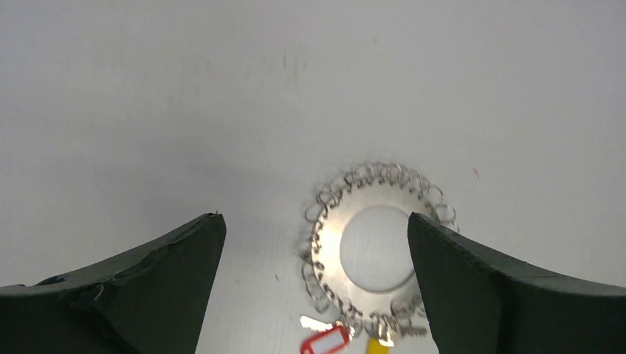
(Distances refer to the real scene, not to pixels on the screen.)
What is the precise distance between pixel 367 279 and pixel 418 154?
13.1 cm

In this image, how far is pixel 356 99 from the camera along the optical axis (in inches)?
11.93

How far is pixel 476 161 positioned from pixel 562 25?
215mm

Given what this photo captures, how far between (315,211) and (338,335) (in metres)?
0.116

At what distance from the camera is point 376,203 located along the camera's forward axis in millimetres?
304

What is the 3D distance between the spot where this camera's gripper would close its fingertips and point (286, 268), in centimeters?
14.6

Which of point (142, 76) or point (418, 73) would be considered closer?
point (142, 76)

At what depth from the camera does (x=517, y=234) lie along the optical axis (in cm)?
34.4

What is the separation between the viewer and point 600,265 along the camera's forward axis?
37.5 centimetres

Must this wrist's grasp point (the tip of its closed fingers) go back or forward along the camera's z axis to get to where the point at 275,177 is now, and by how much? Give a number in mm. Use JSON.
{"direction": "forward", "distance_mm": 132}

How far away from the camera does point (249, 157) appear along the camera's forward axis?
0.276m

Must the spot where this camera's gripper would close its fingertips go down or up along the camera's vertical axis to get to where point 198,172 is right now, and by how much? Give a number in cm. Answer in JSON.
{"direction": "up", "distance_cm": 2.6}

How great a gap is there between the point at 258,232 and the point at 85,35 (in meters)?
0.208

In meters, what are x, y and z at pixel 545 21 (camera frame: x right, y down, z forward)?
(0.270, -0.188, 0.373)

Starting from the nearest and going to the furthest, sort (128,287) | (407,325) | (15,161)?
1. (128,287)
2. (15,161)
3. (407,325)

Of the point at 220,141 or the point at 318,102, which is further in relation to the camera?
the point at 318,102

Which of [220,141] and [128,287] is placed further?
[220,141]

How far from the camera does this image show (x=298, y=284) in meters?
0.283

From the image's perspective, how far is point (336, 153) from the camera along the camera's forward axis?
29.6 cm

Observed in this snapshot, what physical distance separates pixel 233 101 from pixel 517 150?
30.4 cm

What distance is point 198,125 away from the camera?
0.266 m

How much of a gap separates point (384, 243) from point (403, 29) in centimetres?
21.3

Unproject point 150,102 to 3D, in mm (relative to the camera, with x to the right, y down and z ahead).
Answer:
(-135, -64, 258)

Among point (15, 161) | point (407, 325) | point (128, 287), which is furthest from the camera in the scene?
point (407, 325)

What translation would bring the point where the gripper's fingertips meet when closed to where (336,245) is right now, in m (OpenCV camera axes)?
(0.020, 0.041, 0.144)

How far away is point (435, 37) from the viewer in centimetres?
33.0

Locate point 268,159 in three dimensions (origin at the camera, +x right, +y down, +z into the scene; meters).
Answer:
(-0.043, -0.018, 0.280)
